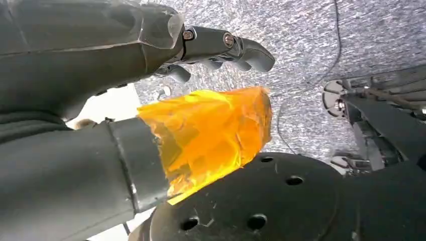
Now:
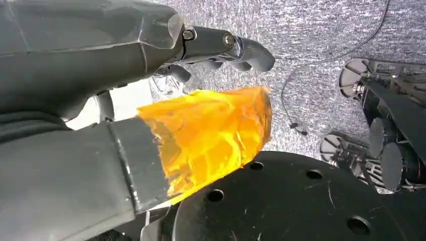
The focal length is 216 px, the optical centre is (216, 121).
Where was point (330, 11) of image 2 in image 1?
[295, 49]
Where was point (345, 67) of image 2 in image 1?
[324, 90]
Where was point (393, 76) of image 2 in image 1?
[365, 87]
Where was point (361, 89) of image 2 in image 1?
[343, 105]
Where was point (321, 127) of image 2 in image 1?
[324, 151]
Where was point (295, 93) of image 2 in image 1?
[289, 125]
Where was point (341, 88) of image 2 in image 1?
[328, 109]
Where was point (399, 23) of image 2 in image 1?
[354, 45]
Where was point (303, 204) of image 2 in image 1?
[252, 182]
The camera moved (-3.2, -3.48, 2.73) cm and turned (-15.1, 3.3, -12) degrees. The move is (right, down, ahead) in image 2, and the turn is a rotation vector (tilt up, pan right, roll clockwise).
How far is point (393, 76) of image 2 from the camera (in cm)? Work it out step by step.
Same point in image 1: (365, 87)
Lens distortion: small
Without the rotation = (365, 87) rotated by (15.1, -3.3, 12) degrees = (365, 60)
Shift in x = 365 − 393 = -28 px
Pixels from centre = 365 − 216 = 149 px
Depth = (focal length × move right − pixels from centre × move ahead) ÷ shift = (216 × (-3.2) − 149 × 2.73) ÷ (-28) = (-691.2 − 406.77) ÷ (-28) = -1097.97 ÷ (-28) = 39.2 cm
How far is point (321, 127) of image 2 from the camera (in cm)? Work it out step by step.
Same point in image 1: (324, 151)
Lens distortion: small
Without the rotation = (324, 151) rotated by (15.1, -3.3, 12) degrees = (305, 114)
Shift in x = 305 − 321 = -16 px
Pixels from centre = 305 − 216 = 89 px
Depth = (focal length × move right − pixels from centre × move ahead) ÷ shift = (216 × (-3.2) − 89 × 2.73) ÷ (-16) = (-691.2 − 242.97) ÷ (-16) = -934.17 ÷ (-16) = 58.4 cm
